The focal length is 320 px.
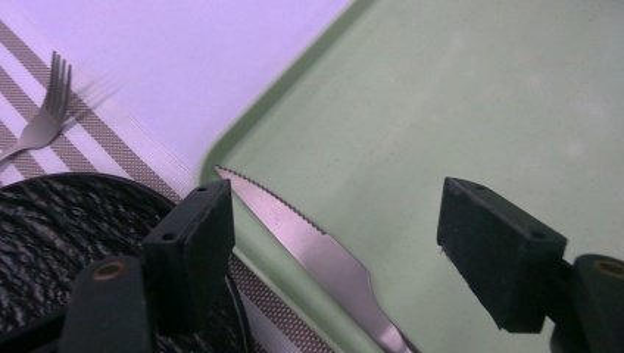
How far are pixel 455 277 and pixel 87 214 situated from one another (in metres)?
0.190

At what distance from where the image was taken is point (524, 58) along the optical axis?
0.608 feet

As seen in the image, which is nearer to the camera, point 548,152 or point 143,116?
point 548,152

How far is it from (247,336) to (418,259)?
0.087 m

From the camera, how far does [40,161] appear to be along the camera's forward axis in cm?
20.0

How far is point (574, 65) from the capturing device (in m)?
0.180

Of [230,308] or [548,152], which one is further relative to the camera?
[548,152]

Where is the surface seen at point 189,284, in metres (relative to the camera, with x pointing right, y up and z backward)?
(-0.026, -0.023, -0.067)

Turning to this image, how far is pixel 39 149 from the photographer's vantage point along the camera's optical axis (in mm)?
202

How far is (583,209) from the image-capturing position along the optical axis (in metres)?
0.156

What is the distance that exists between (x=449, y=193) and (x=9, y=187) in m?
0.215

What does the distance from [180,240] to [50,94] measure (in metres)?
0.215

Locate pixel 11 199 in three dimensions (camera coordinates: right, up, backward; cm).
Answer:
(-16.0, -1.2, -16.9)

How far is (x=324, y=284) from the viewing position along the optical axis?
158 mm

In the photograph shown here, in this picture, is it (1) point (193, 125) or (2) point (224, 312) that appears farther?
(1) point (193, 125)

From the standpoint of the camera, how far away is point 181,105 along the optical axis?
203 millimetres

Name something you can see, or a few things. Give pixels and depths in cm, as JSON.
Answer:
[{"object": "serrated table knife", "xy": [295, 224], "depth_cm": 16.8}]

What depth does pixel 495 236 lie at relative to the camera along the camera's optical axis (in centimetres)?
7.5
